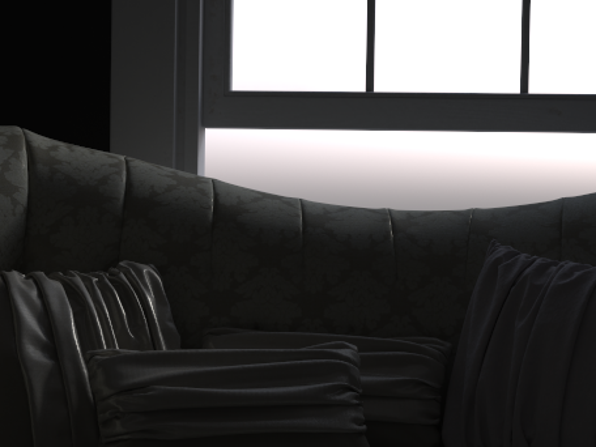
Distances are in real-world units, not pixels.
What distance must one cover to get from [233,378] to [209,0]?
1.43m

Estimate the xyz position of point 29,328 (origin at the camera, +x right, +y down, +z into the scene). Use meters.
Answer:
(-0.52, 0.20, 2.24)

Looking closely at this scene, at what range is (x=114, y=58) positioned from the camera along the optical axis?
3.21 metres

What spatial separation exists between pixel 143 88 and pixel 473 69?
91 centimetres

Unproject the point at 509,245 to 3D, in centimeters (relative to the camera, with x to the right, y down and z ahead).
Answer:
(48, 5, 259)

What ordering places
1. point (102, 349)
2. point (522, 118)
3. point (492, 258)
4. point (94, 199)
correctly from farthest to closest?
point (522, 118) → point (94, 199) → point (492, 258) → point (102, 349)

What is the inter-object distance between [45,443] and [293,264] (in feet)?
2.35

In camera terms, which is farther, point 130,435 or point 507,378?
point 507,378

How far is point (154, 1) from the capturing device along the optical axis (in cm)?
319

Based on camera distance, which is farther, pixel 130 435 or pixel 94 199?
pixel 94 199

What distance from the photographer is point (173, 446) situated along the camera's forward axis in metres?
2.08

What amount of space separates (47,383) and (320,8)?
4.88 ft

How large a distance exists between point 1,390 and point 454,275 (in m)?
1.00

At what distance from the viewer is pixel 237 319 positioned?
257cm

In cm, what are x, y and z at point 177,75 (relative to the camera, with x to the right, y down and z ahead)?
(-33, -41, 322)

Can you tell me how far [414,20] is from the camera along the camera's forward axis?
3224mm

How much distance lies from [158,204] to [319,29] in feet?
2.84

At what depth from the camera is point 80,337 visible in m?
2.30

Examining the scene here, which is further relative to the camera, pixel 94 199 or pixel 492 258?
pixel 94 199

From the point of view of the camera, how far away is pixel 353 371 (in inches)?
89.0

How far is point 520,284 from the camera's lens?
2.33 metres

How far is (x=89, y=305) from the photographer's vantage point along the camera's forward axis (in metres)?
2.34

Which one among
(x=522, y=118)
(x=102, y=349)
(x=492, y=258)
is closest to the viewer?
(x=102, y=349)
